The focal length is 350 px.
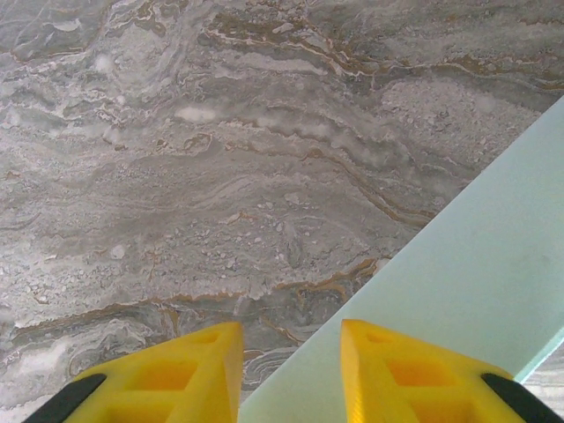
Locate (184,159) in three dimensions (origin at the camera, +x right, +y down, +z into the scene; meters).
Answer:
(-0.074, -0.038, 0.250)

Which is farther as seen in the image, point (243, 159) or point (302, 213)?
point (243, 159)

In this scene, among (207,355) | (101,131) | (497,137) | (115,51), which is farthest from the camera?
(115,51)

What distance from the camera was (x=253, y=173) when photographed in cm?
23.6

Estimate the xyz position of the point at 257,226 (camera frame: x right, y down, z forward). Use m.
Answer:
(-0.018, 0.009, 0.224)

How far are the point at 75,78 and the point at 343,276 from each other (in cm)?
28.2

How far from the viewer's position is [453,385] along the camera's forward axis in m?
0.060

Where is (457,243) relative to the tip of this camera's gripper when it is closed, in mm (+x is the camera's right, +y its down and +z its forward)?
(47, -26, 4)

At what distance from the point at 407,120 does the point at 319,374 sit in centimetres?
18.5

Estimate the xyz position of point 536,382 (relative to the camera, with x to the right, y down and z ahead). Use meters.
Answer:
(0.124, 0.085, 0.170)

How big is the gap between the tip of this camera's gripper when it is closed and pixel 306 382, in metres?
0.011

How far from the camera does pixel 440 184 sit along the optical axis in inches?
8.25

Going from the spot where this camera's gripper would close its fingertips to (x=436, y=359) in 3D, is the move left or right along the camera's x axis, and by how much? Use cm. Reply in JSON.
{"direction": "right", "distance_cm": 2.9}

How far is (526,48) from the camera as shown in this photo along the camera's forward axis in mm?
226

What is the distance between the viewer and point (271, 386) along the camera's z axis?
9.3cm

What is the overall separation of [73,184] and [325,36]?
0.223m

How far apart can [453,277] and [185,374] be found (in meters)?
0.072

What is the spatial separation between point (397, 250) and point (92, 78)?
0.283 meters

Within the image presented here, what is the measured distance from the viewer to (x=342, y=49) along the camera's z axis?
254mm

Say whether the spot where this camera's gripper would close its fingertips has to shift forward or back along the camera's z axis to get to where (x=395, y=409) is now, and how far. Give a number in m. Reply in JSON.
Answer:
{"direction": "back", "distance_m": 0.039}

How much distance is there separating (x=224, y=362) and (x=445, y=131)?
0.204 meters

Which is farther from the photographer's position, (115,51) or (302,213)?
(115,51)

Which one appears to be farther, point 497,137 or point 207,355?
point 497,137

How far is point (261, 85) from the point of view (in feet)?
0.846

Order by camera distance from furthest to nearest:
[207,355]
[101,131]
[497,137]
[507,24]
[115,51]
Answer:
[115,51] → [101,131] → [507,24] → [497,137] → [207,355]

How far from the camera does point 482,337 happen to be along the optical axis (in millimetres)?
86

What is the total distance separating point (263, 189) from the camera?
0.231 meters
